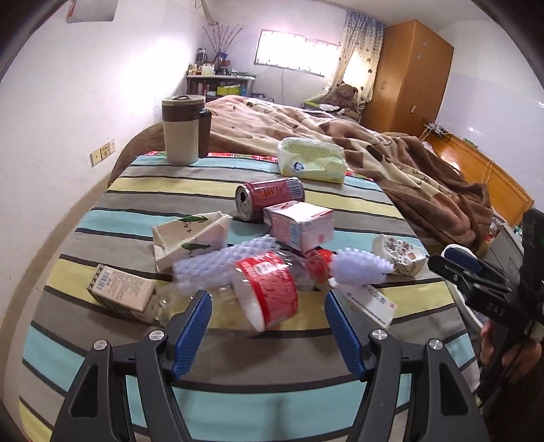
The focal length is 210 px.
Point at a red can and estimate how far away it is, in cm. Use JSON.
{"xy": [269, 197], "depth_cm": 25.9}
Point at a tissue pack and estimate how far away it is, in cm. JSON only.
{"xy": [309, 159], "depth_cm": 39.4}
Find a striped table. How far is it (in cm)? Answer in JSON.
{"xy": [306, 371], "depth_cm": 15.2}
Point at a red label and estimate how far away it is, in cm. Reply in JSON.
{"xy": [269, 292], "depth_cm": 14.0}
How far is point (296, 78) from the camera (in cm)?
202.2
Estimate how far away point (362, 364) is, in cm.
6.3
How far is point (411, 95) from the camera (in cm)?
134.0
